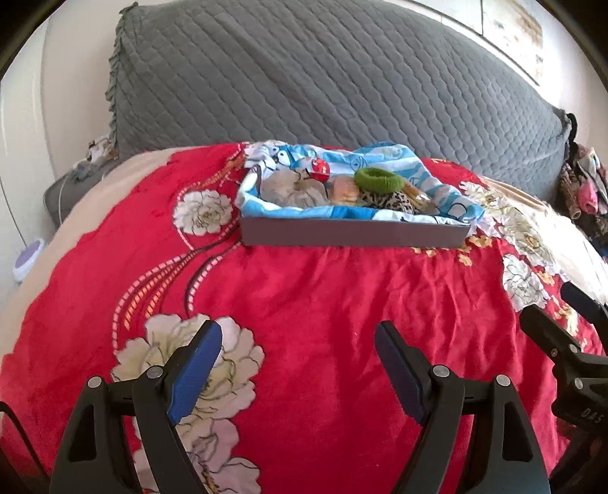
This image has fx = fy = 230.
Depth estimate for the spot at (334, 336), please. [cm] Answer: ~18.5 cm.
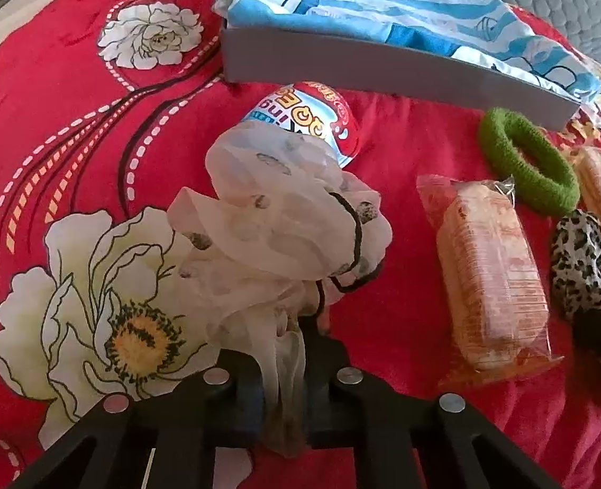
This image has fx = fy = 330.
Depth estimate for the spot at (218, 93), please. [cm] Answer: ~18.0 cm.
